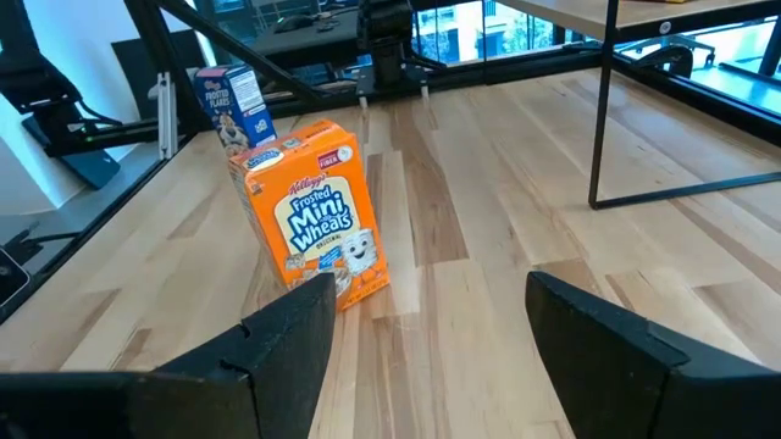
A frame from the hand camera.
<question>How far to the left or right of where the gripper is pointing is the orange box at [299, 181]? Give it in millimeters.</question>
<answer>70 to the left</answer>
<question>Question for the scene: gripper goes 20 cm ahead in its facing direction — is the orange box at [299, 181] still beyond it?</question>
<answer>No.</answer>
